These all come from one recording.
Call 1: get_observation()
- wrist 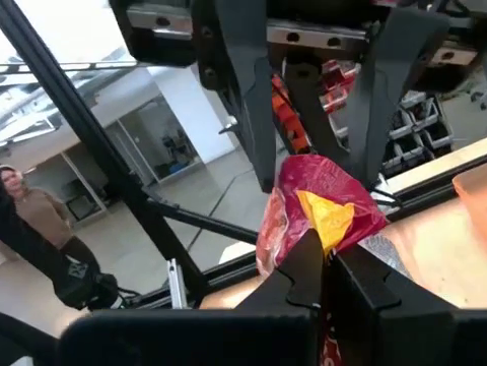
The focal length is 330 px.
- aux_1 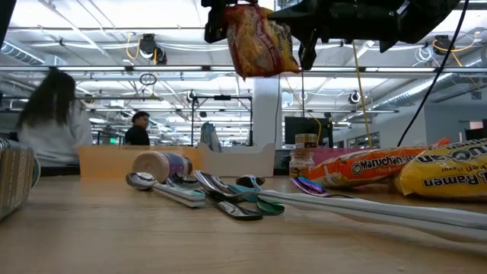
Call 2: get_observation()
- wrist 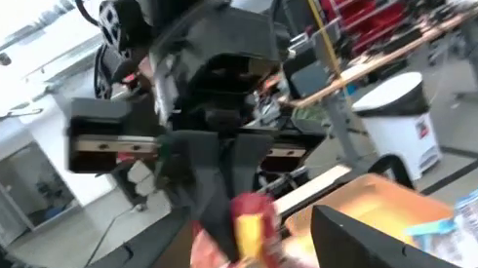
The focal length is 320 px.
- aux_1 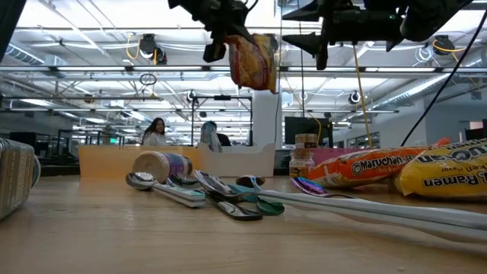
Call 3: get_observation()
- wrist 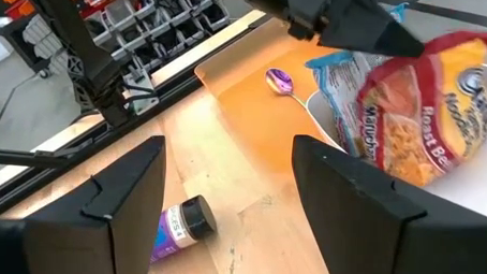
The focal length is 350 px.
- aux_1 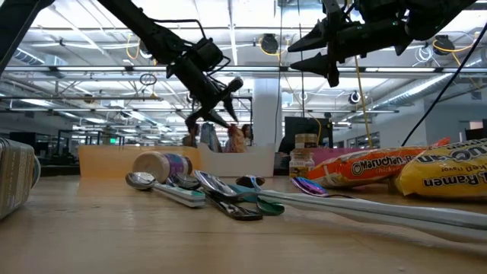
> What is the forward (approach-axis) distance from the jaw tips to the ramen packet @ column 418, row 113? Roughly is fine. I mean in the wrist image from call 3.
6 inches.
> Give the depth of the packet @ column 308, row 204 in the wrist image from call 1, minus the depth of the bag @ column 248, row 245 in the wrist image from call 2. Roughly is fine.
-2 inches.
